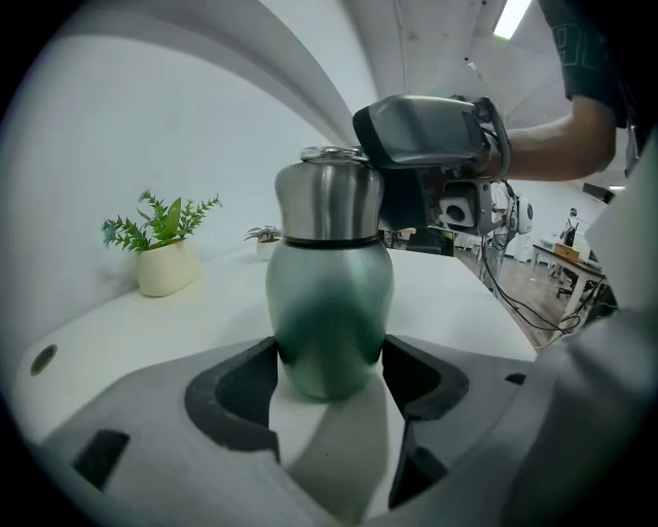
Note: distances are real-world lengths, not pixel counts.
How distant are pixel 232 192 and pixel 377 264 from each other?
487mm

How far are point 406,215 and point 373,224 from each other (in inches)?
3.75

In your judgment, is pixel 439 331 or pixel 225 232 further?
pixel 225 232

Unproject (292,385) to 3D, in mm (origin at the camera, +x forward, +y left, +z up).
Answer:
(93, 26, -90)

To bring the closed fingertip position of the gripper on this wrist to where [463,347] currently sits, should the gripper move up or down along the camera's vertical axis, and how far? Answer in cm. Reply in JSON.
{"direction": "down", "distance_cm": 3.3}

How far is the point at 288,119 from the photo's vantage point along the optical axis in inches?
20.39

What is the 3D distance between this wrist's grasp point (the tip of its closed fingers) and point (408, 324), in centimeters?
9.5

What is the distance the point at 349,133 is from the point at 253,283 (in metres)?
1.320

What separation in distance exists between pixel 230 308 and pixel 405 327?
21.2 centimetres

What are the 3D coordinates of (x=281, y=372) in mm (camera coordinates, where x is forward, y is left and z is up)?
(97, 35, -82)

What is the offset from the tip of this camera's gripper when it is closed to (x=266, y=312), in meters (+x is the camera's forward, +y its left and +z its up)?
(0.066, 0.083, -0.009)

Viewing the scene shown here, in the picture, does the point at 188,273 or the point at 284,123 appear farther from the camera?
the point at 284,123

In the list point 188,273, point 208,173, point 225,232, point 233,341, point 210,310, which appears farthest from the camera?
point 225,232

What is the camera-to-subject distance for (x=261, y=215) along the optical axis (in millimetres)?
510

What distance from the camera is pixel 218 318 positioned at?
0.157 metres

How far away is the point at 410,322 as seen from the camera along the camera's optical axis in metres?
0.158

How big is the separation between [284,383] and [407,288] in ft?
0.703

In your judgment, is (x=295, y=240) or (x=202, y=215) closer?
(x=295, y=240)

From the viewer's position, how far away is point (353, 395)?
3.23 inches

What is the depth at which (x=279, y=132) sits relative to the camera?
1.620 feet

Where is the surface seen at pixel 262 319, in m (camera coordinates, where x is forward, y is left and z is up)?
(0.163, 0.075, -0.067)

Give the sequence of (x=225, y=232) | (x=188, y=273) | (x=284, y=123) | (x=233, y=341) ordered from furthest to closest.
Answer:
(x=284, y=123)
(x=225, y=232)
(x=188, y=273)
(x=233, y=341)

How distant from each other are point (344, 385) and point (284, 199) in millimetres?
102

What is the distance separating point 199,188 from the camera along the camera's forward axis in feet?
0.979

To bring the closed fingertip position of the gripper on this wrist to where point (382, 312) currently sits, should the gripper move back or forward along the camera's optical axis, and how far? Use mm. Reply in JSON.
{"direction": "back", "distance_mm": 41}

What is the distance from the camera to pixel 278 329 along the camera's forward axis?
7.3cm

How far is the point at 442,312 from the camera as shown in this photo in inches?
6.65
